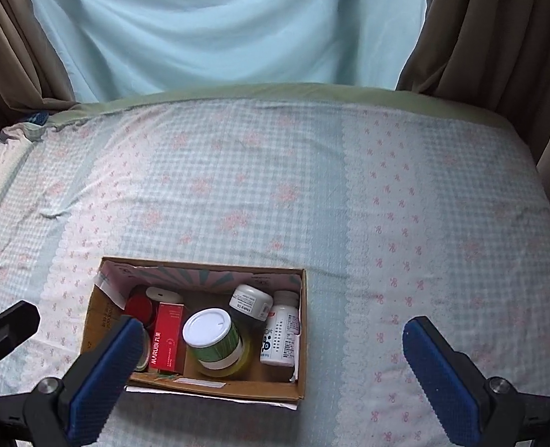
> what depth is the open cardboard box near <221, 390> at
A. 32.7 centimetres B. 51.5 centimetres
A
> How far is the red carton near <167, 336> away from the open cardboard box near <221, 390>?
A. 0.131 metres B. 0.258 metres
A
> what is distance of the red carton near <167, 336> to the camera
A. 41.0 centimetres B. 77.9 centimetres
A
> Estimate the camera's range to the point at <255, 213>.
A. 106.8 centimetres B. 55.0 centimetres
B
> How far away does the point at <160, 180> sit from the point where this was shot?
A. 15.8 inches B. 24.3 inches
B
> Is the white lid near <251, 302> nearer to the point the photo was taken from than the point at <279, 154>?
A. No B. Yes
B
